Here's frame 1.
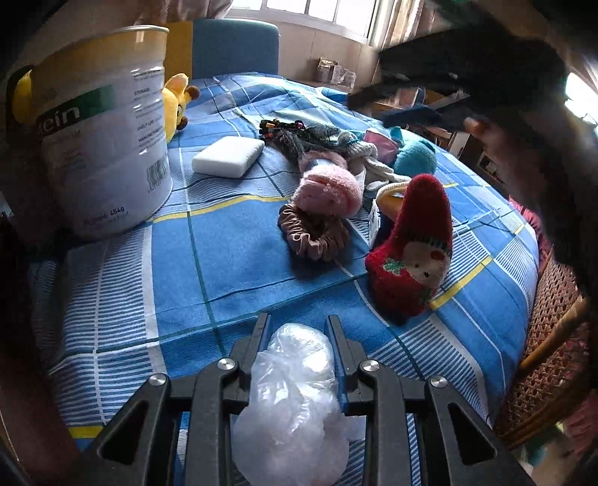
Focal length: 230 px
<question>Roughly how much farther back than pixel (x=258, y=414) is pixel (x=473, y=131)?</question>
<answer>~2.8 inches</answer>
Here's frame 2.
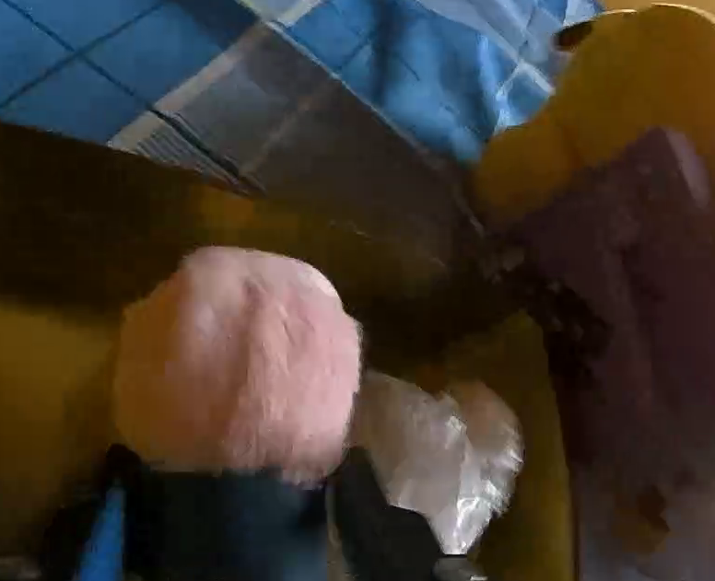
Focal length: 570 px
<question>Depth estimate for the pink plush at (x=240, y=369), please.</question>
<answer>~4.1 inches</answer>
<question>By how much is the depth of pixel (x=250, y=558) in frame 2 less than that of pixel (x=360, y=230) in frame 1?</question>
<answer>4.3 inches</answer>
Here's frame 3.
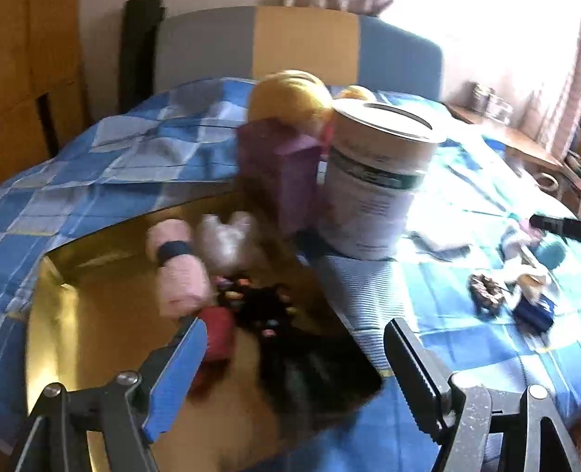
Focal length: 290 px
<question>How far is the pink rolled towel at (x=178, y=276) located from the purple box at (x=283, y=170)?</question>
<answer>~5.9 inches</answer>
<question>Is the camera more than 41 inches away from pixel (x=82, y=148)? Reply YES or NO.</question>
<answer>NO</answer>
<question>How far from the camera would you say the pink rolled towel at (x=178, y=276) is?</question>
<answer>~9.7 inches</answer>
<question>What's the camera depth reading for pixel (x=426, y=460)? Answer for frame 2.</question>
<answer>~5.3 inches</answer>
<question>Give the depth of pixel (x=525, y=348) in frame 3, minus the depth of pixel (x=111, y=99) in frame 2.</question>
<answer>2.2 inches</answer>
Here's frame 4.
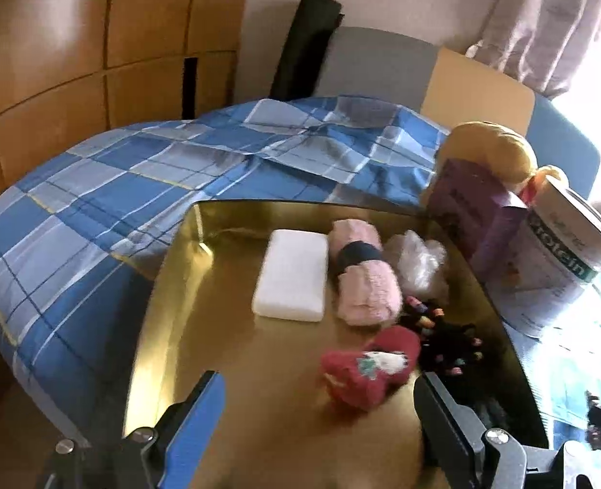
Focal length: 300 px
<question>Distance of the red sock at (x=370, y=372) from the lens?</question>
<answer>~6.4 inches</answer>
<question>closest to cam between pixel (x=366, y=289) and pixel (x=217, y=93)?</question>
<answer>pixel (x=366, y=289)</answer>
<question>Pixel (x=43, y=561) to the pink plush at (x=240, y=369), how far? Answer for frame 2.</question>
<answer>~2.0 inches</answer>
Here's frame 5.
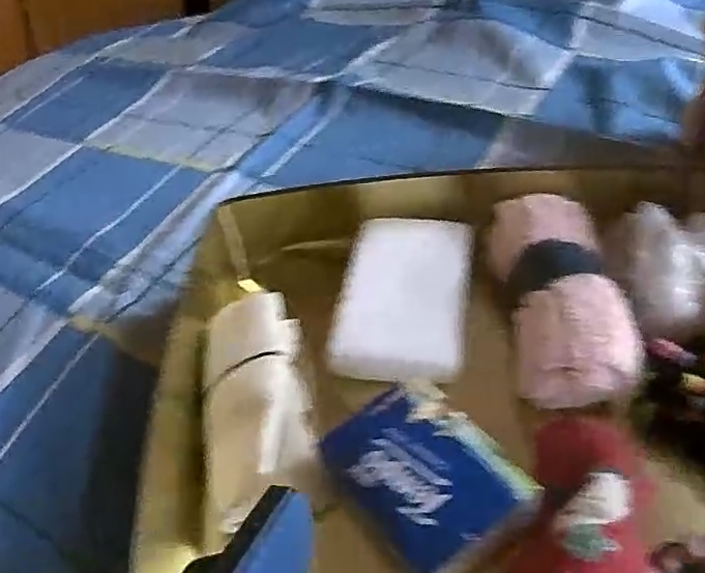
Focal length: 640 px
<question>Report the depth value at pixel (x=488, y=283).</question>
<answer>~12.9 inches</answer>
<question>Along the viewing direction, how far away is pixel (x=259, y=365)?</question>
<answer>~10.5 inches</answer>
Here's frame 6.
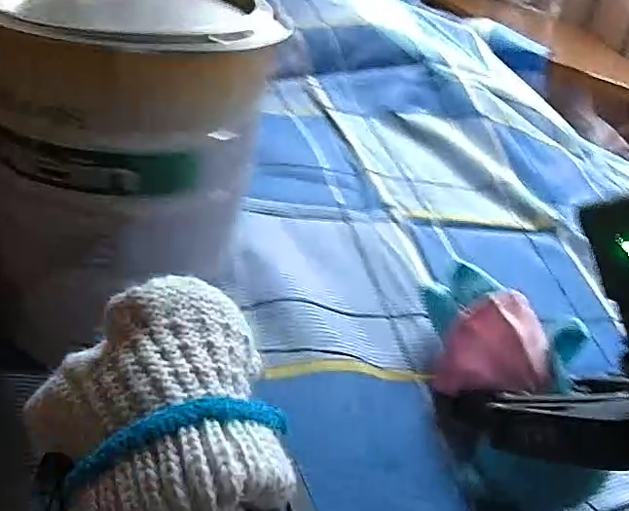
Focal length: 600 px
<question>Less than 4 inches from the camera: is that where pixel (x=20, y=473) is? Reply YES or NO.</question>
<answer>NO</answer>
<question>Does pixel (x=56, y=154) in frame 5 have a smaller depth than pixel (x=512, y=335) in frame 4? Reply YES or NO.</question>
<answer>NO</answer>
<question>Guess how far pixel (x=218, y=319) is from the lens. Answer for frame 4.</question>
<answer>~9.4 inches</answer>
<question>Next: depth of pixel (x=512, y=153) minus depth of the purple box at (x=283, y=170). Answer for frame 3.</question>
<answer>~21.6 inches</answer>
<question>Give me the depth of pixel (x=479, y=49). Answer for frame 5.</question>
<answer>~22.2 inches</answer>
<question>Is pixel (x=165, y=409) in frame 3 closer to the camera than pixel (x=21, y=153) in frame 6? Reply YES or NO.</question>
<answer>YES</answer>
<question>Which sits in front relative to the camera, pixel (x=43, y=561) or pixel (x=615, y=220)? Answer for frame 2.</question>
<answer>pixel (x=43, y=561)</answer>
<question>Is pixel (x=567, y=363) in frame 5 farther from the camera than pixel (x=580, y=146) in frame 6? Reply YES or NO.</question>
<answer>NO</answer>
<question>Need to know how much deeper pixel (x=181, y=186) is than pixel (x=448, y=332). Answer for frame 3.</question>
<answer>~6.8 inches</answer>
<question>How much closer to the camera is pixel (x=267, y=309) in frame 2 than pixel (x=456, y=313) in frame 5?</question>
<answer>6.7 inches</answer>
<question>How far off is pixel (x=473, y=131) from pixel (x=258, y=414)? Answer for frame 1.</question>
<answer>~10.4 inches</answer>
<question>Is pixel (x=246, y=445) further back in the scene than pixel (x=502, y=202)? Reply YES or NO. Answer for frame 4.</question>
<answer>NO</answer>
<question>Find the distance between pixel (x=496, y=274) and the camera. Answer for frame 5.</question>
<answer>~12.3 inches</answer>
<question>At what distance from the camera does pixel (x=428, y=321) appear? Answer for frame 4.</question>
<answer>~8.8 inches</answer>
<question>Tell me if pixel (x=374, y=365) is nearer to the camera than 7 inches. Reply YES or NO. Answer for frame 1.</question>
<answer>YES</answer>
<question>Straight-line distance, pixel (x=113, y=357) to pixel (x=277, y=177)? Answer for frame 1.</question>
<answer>~8.9 inches</answer>
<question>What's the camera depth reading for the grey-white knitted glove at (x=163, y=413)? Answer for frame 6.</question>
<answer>~3.6 inches</answer>
